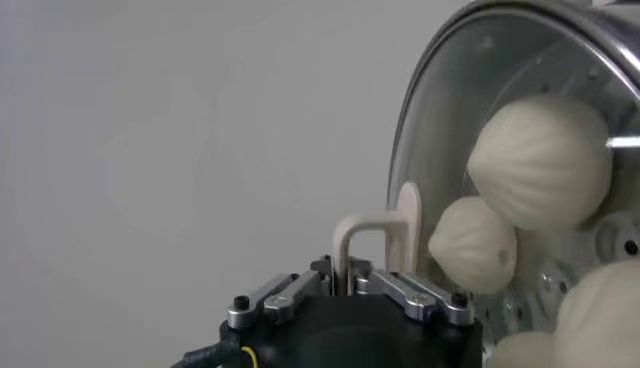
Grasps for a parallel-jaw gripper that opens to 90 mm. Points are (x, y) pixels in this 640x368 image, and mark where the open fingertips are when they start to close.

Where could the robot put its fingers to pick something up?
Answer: [[533, 84], [538, 240]]

